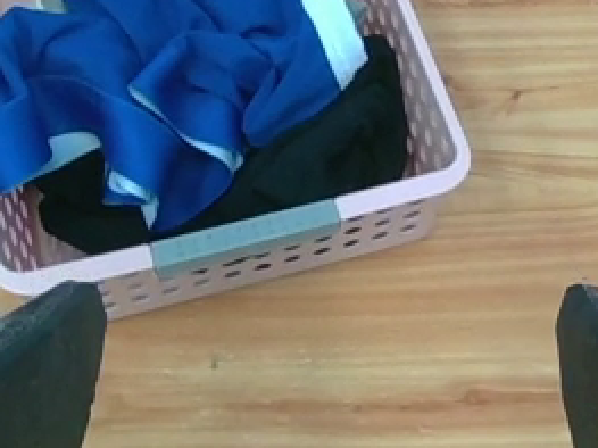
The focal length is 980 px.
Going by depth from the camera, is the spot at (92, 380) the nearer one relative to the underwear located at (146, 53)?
Yes.
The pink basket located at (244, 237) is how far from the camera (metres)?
The pink basket located at (244, 237) sits about 0.409 metres away.
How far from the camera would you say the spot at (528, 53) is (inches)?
About 21.7 inches from the camera.
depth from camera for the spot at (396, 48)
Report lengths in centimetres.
It's roughly 48.4 centimetres from the lens.
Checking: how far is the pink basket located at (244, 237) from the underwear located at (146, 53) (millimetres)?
Straight line: 103 millimetres.
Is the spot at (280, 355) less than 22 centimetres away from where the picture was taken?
No.
